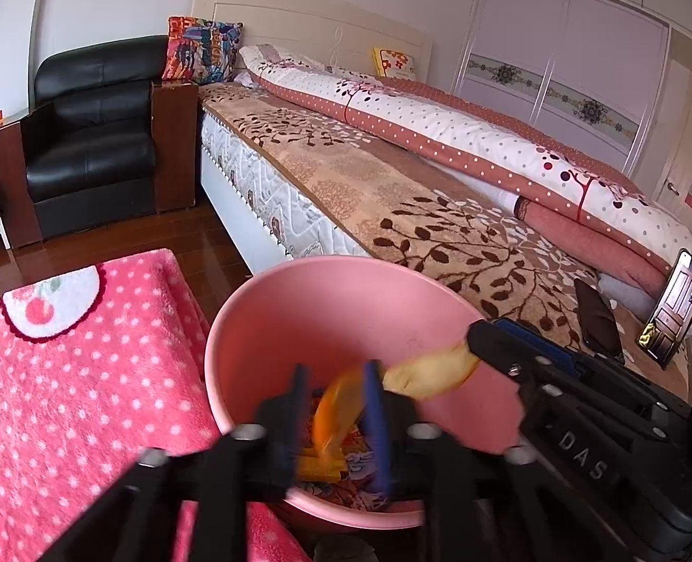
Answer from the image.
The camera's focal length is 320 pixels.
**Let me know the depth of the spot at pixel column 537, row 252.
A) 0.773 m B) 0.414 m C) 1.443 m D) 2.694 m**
B

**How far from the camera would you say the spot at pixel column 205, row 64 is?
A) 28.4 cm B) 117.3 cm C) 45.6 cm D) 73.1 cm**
B

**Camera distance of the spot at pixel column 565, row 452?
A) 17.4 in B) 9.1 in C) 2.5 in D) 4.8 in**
C

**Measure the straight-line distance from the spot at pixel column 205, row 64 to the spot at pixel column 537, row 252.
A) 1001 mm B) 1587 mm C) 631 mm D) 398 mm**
B

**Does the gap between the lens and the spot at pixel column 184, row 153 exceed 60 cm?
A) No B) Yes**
B

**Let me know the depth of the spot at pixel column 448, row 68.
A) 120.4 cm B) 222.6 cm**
B

